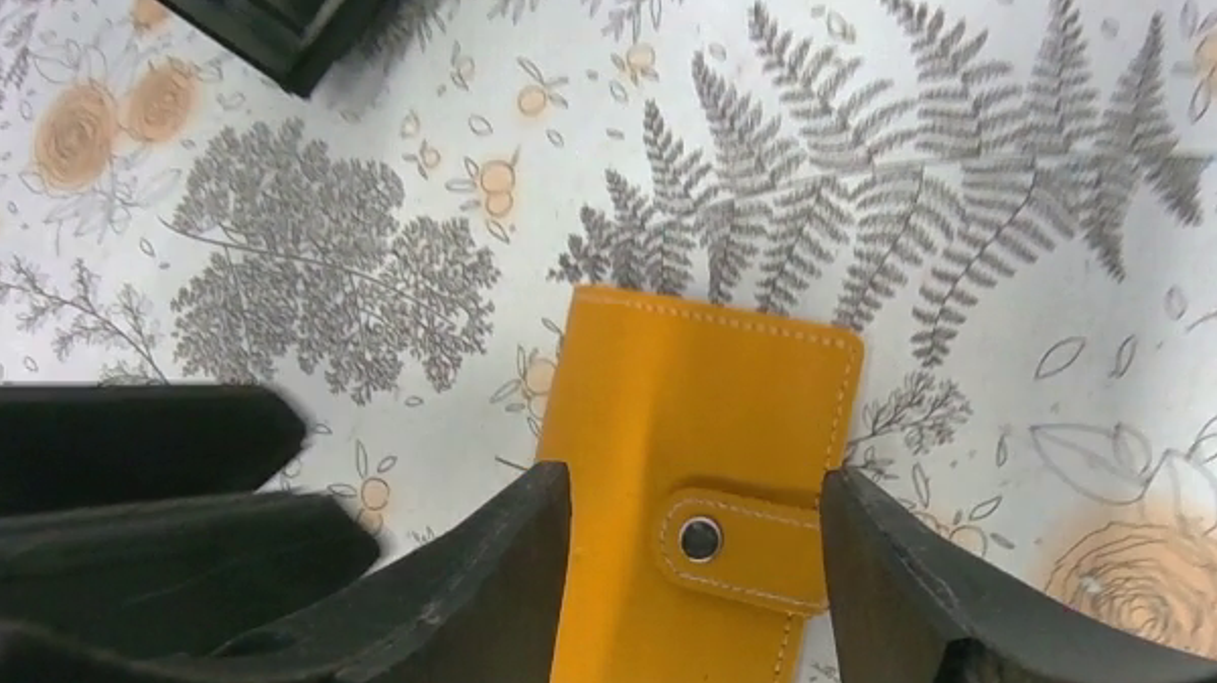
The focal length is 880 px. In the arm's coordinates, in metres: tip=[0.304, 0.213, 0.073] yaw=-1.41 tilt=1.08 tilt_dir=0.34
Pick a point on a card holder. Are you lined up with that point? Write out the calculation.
Card holder: pixel (698, 410)
Going straight down, the gripper lands at: (761, 495)
Error right in the picture ≈ -0.014 m
Error up in the picture ≈ 0.020 m
Picture right, in the arm's axes = (cos(yaw), sin(yaw)) = (cos(-1.41), sin(-1.41)) = (0.160, -0.987)
Picture up, in the arm's axes = (-sin(yaw), cos(yaw)) = (0.987, 0.160)
Move = error right × picture right + error up × picture up = -0.014 × (0.160, -0.987) + 0.020 × (0.987, 0.160) = (0.018, 0.017) m
Target = tip + move = (0.304, 0.213) + (0.018, 0.017) = (0.322, 0.230) m
Length of the move = √(0.018² + 0.017²) = 0.025 m
Lined up (within 0.02 m)? 0.025 ≥ 0.02, so no
